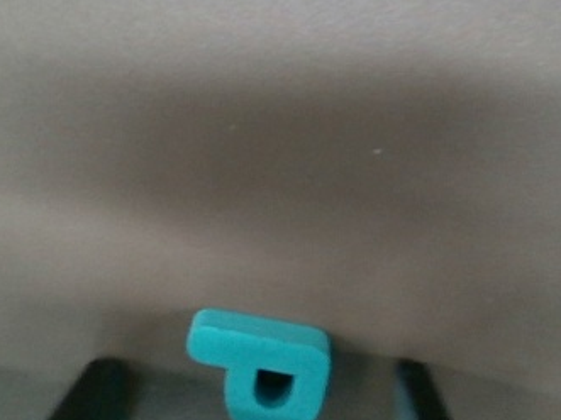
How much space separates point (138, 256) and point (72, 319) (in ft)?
0.072

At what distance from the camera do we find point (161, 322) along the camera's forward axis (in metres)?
0.150

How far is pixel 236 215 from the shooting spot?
141mm

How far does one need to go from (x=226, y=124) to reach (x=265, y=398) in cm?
6.1

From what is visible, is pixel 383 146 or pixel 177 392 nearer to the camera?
pixel 383 146

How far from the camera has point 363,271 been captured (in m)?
0.144

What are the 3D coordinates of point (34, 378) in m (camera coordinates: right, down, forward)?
(-0.056, 0.038, 0.156)

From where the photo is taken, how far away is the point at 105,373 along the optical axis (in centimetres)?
15.2

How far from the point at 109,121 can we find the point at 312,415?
7.7 cm

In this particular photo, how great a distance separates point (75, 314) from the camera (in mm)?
151

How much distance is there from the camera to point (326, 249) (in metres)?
0.143

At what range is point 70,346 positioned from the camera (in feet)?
0.503

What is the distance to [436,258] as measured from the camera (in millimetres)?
142

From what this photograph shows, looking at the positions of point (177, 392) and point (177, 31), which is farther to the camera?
point (177, 392)

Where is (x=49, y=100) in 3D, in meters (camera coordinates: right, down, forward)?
(-0.048, -0.023, 0.135)

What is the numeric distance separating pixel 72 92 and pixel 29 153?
0.054ft

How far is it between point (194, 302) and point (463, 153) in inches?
2.62

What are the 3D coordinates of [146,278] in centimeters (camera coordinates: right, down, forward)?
(-2.9, 1.5, 14.7)

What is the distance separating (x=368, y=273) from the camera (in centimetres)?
14.4

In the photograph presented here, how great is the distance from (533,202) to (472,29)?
1.53 inches
